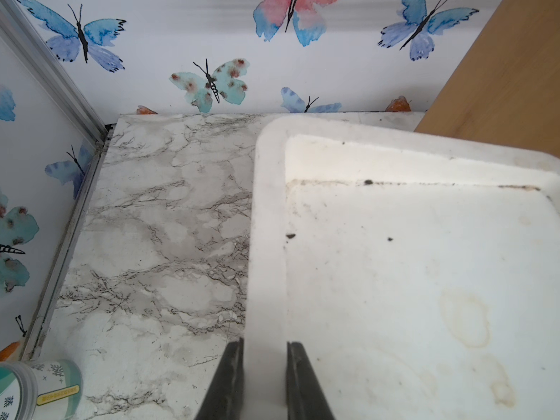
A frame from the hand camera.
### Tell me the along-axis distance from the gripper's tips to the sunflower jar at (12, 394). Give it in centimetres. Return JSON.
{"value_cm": 7.4}

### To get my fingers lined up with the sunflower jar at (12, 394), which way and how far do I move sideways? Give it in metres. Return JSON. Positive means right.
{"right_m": -0.245}

